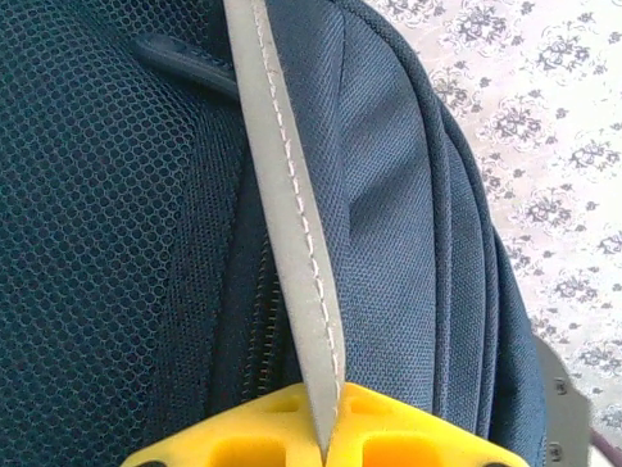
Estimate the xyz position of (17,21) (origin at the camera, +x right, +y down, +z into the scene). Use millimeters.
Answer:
(-68, -49, 114)

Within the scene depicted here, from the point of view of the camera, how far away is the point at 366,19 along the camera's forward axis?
0.122 meters

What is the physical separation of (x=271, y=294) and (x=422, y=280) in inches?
1.57

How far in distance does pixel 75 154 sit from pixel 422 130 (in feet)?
0.275

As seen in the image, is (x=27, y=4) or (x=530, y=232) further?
(x=530, y=232)

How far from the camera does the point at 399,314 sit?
0.112 metres

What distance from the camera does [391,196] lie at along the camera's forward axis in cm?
11.8

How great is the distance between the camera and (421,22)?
0.551 metres

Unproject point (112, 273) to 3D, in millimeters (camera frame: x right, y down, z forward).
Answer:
(-41, 8, 105)

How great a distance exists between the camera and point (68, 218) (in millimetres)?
105

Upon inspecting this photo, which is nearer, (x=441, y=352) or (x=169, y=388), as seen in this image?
(x=169, y=388)

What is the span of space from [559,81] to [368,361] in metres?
0.511

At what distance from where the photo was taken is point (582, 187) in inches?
21.99

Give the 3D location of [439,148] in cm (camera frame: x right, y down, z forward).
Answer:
(3.4, -2.2, 13.1)

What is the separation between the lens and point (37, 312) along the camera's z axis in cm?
10.2

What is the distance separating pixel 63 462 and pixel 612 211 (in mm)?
604

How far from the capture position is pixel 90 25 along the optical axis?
117 mm

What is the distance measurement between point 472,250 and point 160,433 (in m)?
0.092

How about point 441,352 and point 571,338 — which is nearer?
point 441,352

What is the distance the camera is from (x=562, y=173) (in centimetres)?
56.2

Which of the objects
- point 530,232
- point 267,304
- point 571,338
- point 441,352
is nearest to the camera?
point 267,304

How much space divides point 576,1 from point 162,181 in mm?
502

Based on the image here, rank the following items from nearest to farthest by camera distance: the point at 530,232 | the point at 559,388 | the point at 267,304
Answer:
the point at 267,304, the point at 559,388, the point at 530,232
